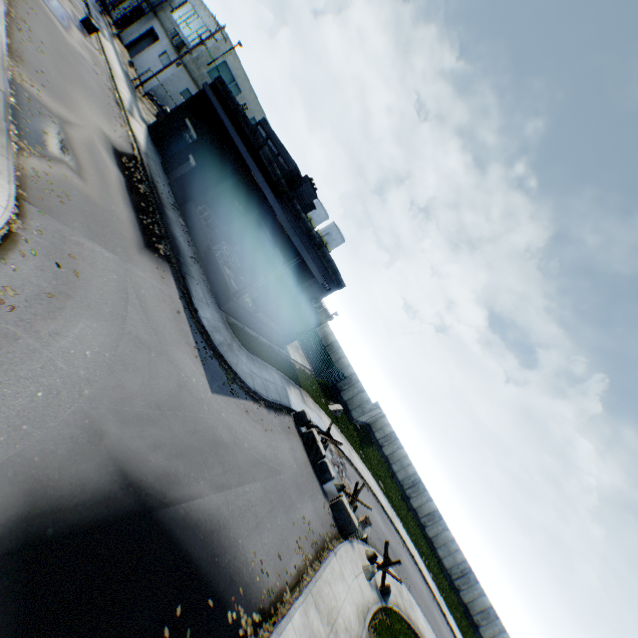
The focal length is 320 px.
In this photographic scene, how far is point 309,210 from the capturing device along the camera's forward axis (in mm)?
28808

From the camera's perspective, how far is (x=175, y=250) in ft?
55.6

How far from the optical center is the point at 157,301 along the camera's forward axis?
12.8 metres

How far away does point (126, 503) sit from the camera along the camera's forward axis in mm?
6949

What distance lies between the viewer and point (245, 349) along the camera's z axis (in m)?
18.5

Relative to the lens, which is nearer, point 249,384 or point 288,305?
point 249,384

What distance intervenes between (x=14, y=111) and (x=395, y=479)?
165 feet

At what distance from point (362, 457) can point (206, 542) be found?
2772cm

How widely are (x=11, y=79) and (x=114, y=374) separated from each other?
40.3 feet

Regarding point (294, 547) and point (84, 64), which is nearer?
point (294, 547)

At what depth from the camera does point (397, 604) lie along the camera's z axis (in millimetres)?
18605

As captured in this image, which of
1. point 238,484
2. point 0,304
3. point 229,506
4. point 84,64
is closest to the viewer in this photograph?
point 0,304

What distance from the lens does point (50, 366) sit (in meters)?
7.06

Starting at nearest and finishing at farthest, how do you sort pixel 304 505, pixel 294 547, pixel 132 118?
pixel 294 547
pixel 304 505
pixel 132 118

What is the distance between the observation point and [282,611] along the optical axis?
31.3 feet

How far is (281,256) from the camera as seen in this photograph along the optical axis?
22.7 meters

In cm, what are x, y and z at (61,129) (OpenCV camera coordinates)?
(-1066, -782, 1326)

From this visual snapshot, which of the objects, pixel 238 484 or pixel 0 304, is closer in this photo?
pixel 0 304

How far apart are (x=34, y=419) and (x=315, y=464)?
15.3m

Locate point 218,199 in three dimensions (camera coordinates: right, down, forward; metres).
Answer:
(-7.17, -8.50, 22.74)

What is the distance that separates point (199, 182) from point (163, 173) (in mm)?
3251

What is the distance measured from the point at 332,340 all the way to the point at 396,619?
28.0 meters

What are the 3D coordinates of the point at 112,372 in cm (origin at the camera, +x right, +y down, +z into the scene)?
(-554, 144, 861)
